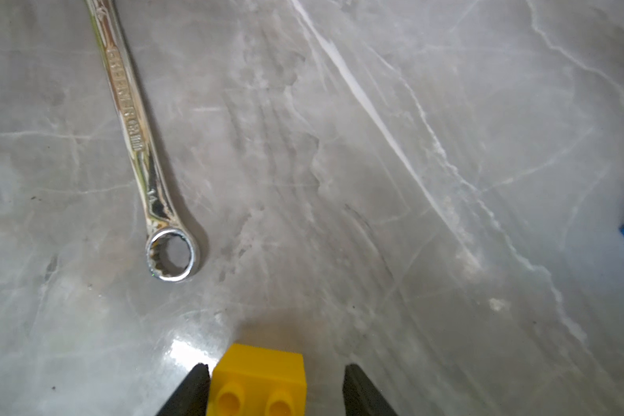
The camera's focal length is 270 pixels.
Question: Sideways, where's the wrench compared to the fingertips?
A: 2 in to the right
B: 2 in to the left
Answer: B

Question: How far does the camera sit from the yellow brick located at (257, 392)?
A: 3 in
B: 6 in
C: 2 in
Answer: A

